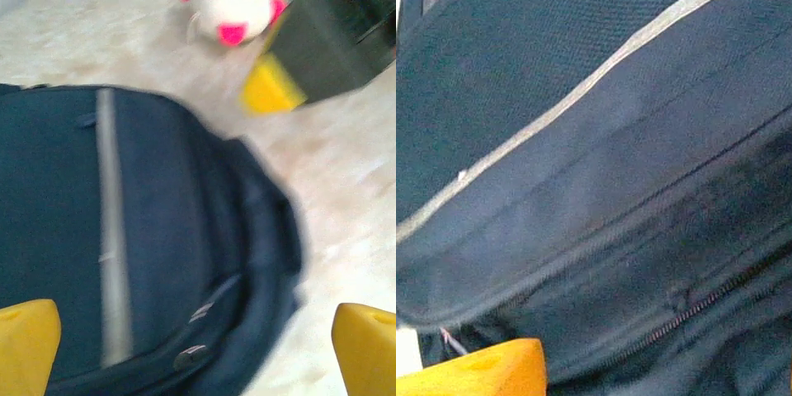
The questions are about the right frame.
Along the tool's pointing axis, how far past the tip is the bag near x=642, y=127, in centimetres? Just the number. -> 7.3
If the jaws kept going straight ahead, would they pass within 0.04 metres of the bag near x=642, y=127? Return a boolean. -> True
